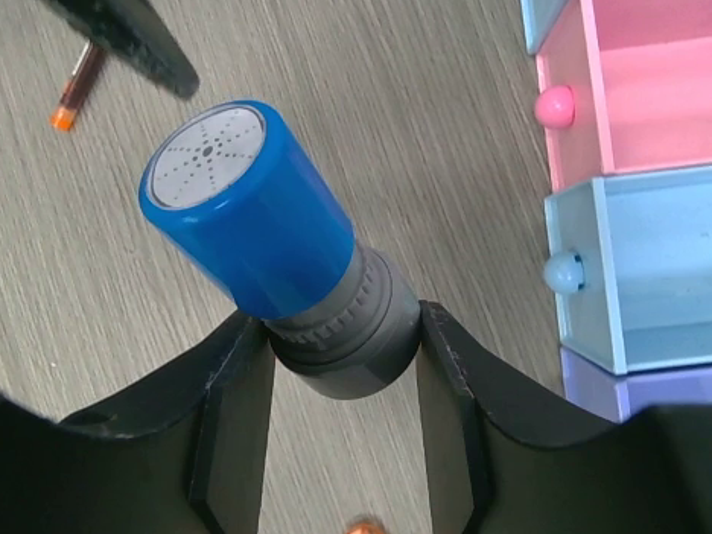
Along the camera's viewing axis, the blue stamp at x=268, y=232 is ten centimetres out.
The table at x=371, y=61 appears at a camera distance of thirty centimetres.
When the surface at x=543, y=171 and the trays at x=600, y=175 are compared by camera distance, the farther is the surface at x=543, y=171.
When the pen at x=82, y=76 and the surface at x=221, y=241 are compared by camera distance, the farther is the pen at x=82, y=76.
